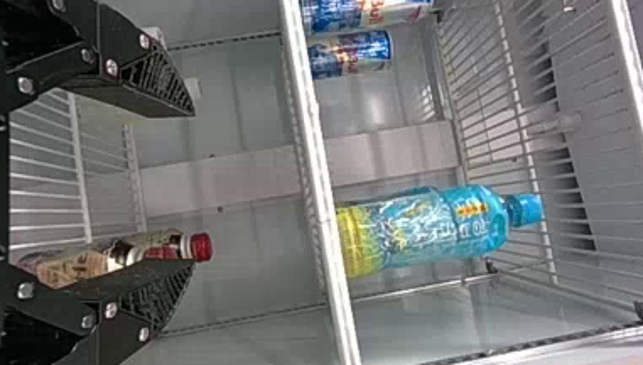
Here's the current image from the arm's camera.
> which one closer to camera, point (144,301) or point (463,274)?
point (144,301)
> Estimate how far from the lens point (414,73) is. (Unit: centimetres)
67.8
> Who's closer to the camera, point (441,78) or point (422,335)?
point (422,335)
> Taking depth into account, what's the distance between point (463,274) and point (118,257) in centimetres?
53.4
> Next, the distance between point (144,301) and point (422,335). (Unit: centimetres)
34.9
> Estimate the real-world distance between point (414,73) and point (265,196). (Unit: centimetres)
35.2
> I'd like the distance from the camera to point (265,196). (Unit: centimetres)
62.3
